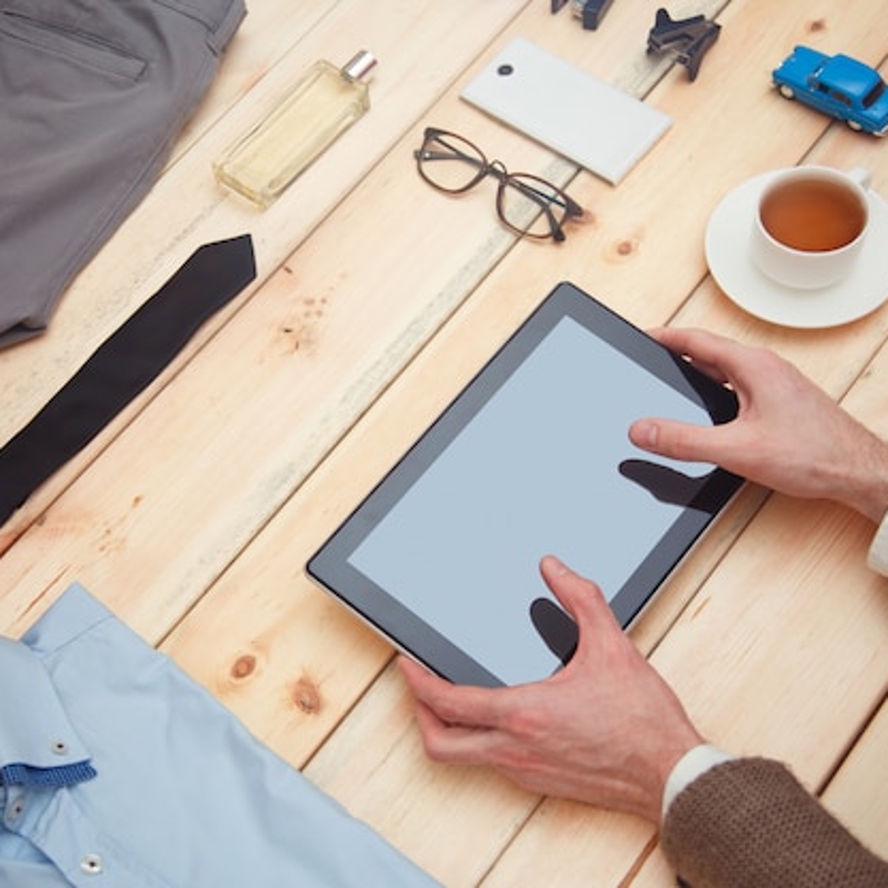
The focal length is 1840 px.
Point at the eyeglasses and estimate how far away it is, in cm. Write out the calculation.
Position in the image: (512, 188)
Edges: (422, 145), (565, 222)
Size in the image = √((565 - 422)² + (222 - 145)²) = 162 px
Physical size ≈ 12.1 cm
Distance = focal length × physical size / size in the image = 1840 × 12.1 / 162 = 137.4 cm
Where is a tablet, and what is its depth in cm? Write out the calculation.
Position in the image: (533, 497)
Edges: (388, 637), (682, 360)
Size in the image = √((682 - 388)² + (637 - 360)²) = 404 px
Physical size ≈ 26.4 cm
Distance = focal length × physical size / size in the image = 1840 × 26.4 / 404 = 120.2 cm
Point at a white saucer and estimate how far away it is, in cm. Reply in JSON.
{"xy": [801, 301], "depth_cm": 127.1}
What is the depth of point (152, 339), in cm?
133.8
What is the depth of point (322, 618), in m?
1.234
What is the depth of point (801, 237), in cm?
127.8
